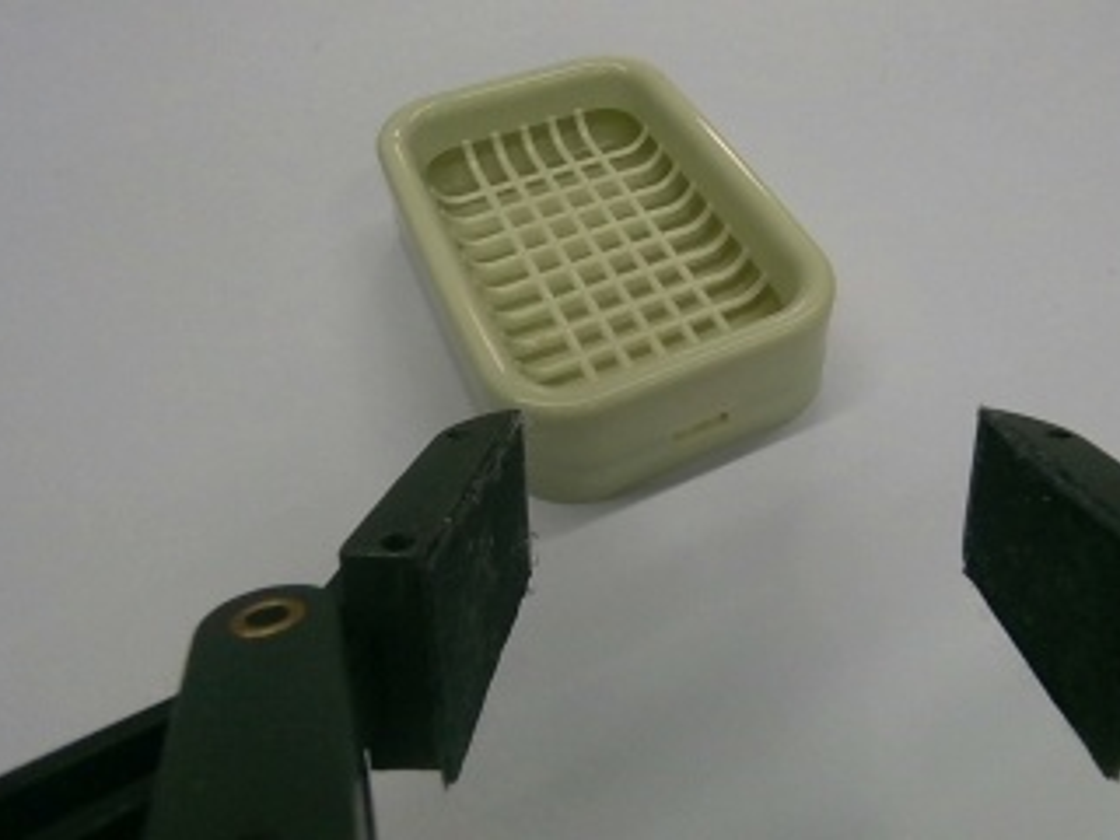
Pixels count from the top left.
How much is the width of the soap dish? Use millimetres.
Answer: 84 millimeters
Along the viewing direction, how far away is the soap dish? Use millimetres.
Answer: 191 millimeters
